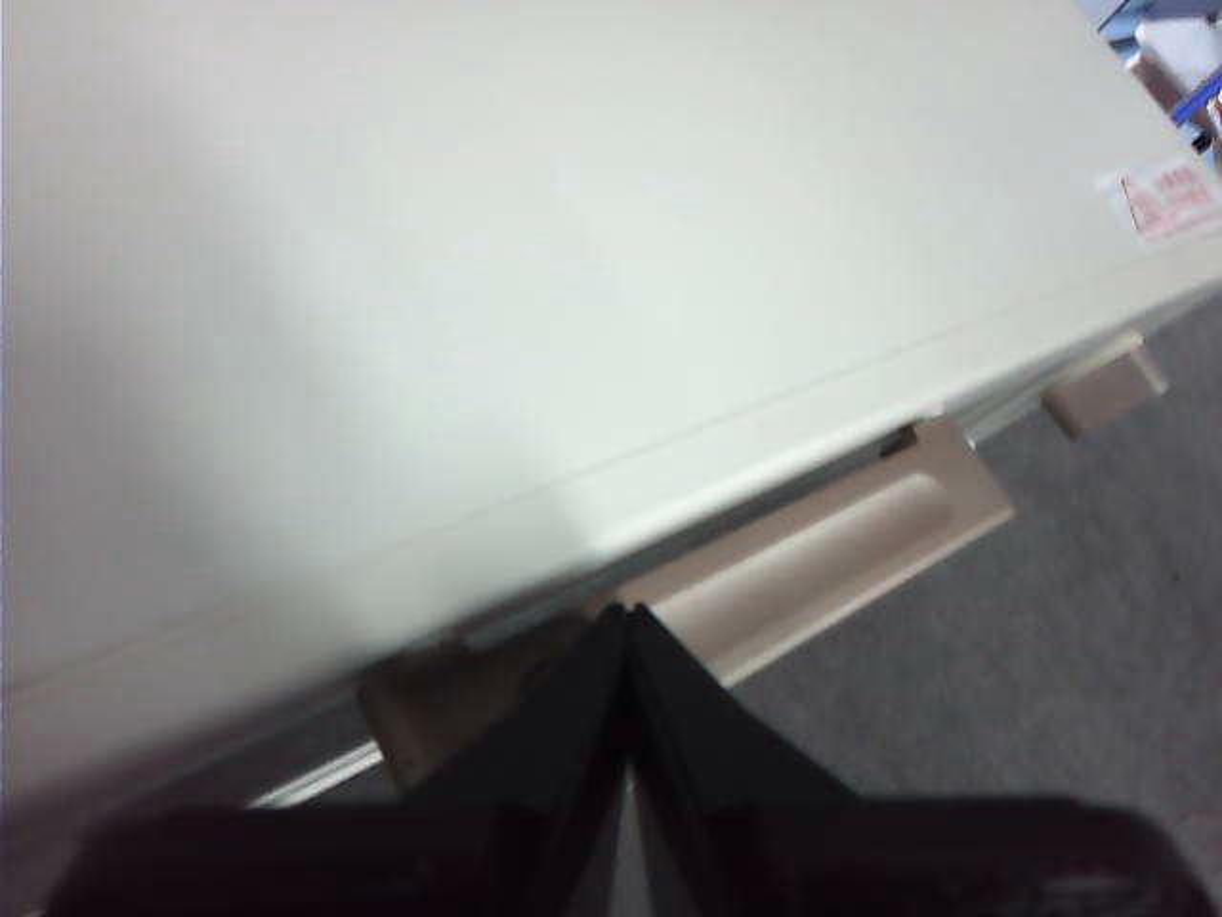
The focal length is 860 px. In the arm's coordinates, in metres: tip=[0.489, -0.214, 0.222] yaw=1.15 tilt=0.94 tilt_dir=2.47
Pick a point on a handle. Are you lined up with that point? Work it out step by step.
Handle: pixel (800, 564)
Spot straight below the gripper: (620, 678)
Gap right in the picture: about 0.038 m
Gap up in the picture: about 0.027 m
Picture right, in the arm's axes = (cos(yaw), sin(yaw)) = (cos(1.15), sin(1.15)) = (0.408, 0.913)
Picture up, in the arm's axes = (-sin(yaw), cos(yaw)) = (-0.913, 0.408)
Move = gap right * picture right + gap up * picture up = 0.038 * (0.408, 0.913) + 0.027 * (-0.913, 0.408) = (-0.009, 0.046) m
Target = tip + move = (0.489, -0.214) + (-0.009, 0.046) = (0.480, -0.168) m
Length of the move = sqrt((-0.009)^2 + 0.046^2) = 0.047 m
Lined up (within 0.02 m)? 0.047 >= 0.02, so no
